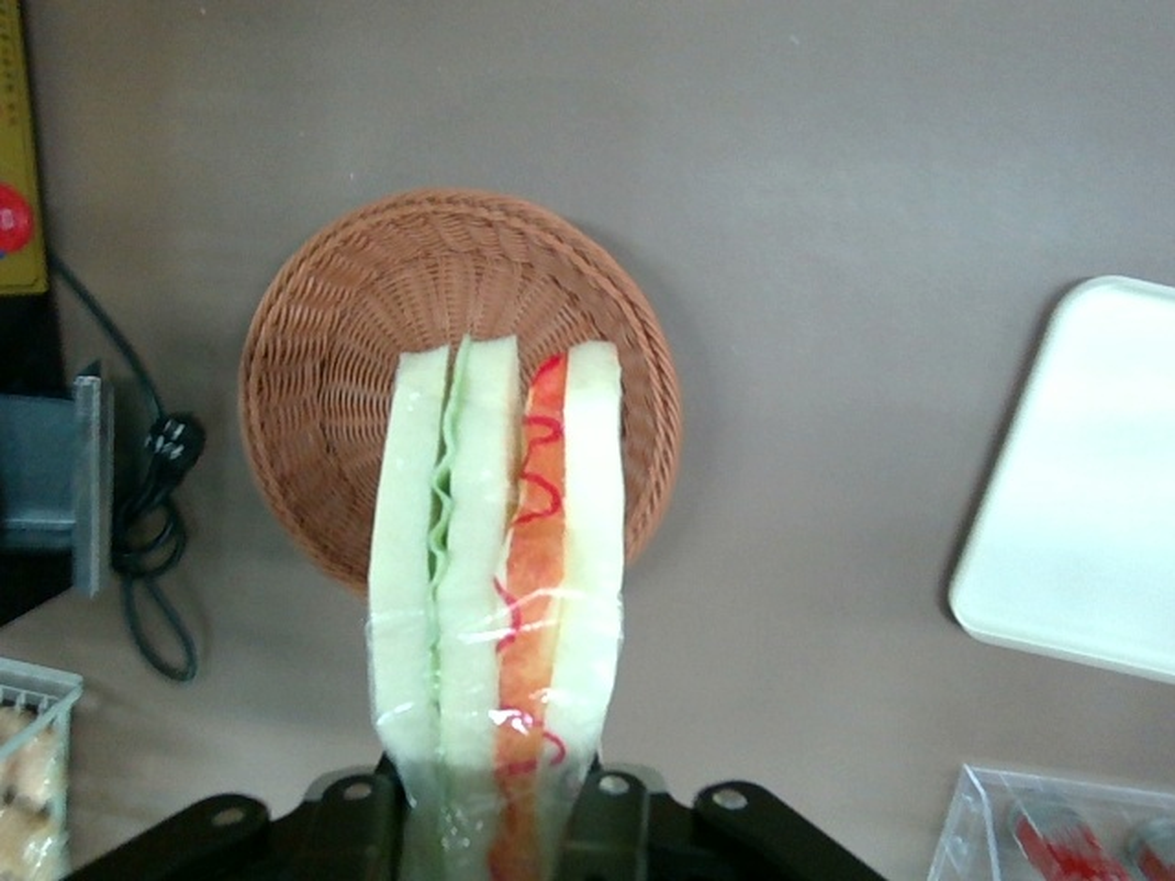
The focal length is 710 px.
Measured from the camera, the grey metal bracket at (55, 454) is 479 mm away.
